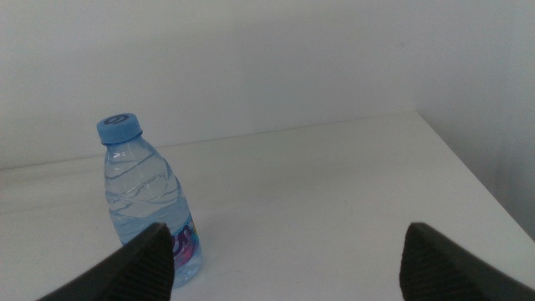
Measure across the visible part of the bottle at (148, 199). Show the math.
True size ≈ 6.2 cm
Edges: (109, 213), (180, 189)
Apparent size = √((180 - 109)² + (213 - 189)²) = 75 px
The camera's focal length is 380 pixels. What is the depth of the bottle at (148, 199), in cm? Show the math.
Depth = focal length × true size / apparent size = 380 × 6.2 / 75 = 31.4 cm
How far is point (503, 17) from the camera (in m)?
0.552
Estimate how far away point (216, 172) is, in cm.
54.7
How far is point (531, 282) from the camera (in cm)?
29.7
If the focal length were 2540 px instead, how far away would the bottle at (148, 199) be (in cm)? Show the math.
Depth = focal length × true size / apparent size = 2540 × 6.2 / 75 = 210.0 cm
